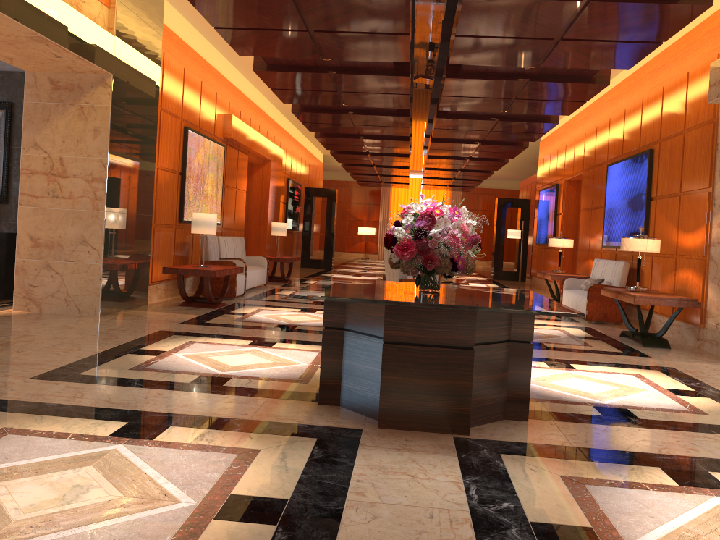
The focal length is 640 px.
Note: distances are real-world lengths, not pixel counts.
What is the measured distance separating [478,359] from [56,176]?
220 inches

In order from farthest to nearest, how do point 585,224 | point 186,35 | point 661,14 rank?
point 585,224 → point 186,35 → point 661,14

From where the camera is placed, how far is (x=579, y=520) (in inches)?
103

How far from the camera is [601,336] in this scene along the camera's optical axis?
811cm

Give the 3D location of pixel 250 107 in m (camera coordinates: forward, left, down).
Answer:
(13.44, 2.32, -3.44)

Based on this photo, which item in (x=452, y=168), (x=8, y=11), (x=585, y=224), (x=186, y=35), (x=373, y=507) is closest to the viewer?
(x=373, y=507)

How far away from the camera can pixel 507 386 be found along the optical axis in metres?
4.02

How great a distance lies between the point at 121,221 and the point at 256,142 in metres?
6.22

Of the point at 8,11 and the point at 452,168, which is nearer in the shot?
the point at 8,11

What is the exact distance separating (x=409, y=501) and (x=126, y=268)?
6.09 meters

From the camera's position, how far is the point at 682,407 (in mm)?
4645

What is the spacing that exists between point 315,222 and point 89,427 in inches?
800

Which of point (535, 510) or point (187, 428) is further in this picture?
point (187, 428)

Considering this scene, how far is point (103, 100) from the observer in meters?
7.15

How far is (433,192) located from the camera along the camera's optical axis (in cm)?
3087

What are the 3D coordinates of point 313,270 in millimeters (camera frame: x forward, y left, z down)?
(18842, 1361, 7)

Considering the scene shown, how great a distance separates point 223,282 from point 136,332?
2861mm

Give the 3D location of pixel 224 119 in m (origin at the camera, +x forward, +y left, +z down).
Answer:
(11.57, 2.47, -2.74)

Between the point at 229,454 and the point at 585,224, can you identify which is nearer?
the point at 229,454

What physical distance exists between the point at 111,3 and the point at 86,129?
1449 millimetres

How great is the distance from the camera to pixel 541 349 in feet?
22.3

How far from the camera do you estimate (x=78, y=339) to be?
19.1 feet

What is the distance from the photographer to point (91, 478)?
2.74 m
